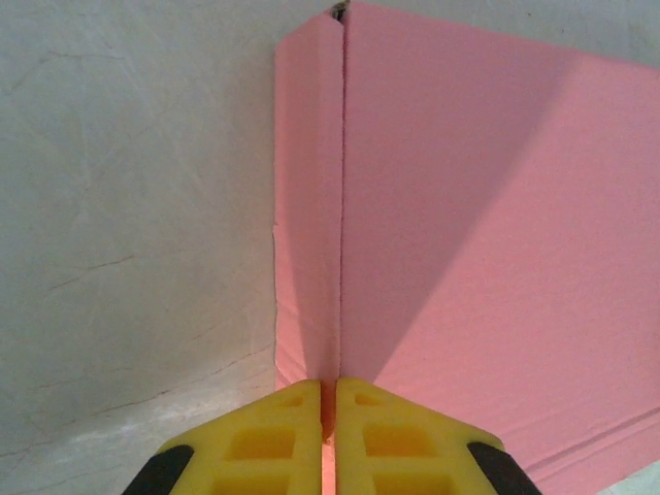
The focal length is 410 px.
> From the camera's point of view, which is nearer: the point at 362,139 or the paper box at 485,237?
The point at 362,139 is nearer the lens.
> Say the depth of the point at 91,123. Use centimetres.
It's about 8.1 centimetres away.
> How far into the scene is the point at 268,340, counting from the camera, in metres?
That's 0.111 metres.
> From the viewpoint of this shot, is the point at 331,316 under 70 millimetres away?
no
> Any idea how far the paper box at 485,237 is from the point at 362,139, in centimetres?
They're about 5.5 centimetres apart.
